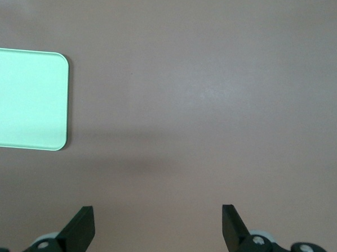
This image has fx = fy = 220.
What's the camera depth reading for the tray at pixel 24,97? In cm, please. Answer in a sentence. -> That's 60.0cm.
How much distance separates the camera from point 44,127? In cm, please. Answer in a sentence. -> Point 44,127 sits about 60.8cm away.
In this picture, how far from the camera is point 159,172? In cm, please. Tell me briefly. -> Around 61.6cm.
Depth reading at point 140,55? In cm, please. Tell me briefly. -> 58.7cm from the camera.
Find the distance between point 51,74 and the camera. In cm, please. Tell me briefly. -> Roughly 59.3cm from the viewpoint.
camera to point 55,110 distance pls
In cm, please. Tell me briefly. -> Looks like 60.3cm.
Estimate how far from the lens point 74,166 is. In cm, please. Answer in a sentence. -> That's 62.0cm.
